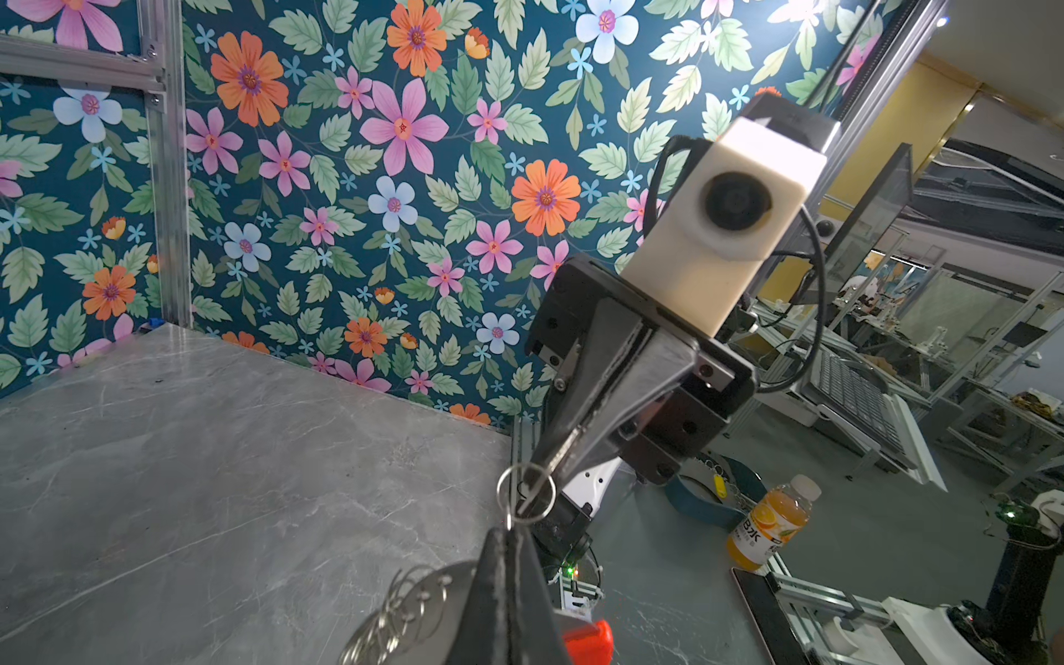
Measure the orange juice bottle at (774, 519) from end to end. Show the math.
True size ≈ 20.0 cm
Edges: (734, 560), (813, 481)
Size in pixels = √((813 − 734)² + (560 − 481)²) = 112 px
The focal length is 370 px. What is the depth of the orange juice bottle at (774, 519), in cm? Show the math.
Depth = focal length × true size ÷ size in pixels = 370 × 20.0 ÷ 112 = 66.1 cm
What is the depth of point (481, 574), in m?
0.076
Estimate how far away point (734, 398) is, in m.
0.166
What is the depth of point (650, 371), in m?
0.145
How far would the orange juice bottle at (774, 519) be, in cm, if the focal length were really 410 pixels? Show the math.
Depth = focal length × true size ÷ size in pixels = 410 × 20.0 ÷ 112 = 73.2 cm
